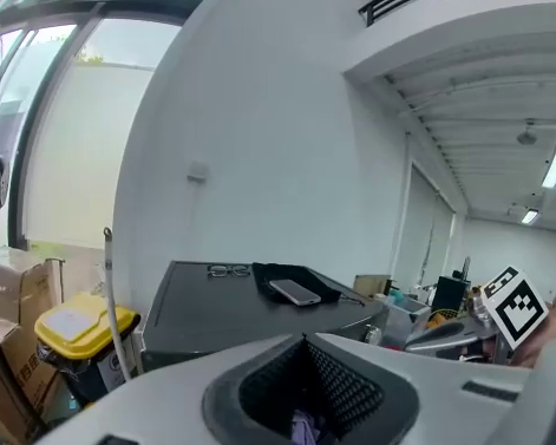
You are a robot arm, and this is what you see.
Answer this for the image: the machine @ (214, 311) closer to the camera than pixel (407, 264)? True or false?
True

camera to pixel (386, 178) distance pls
1587 mm

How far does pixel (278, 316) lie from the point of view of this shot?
340 mm

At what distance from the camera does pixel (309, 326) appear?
312 mm

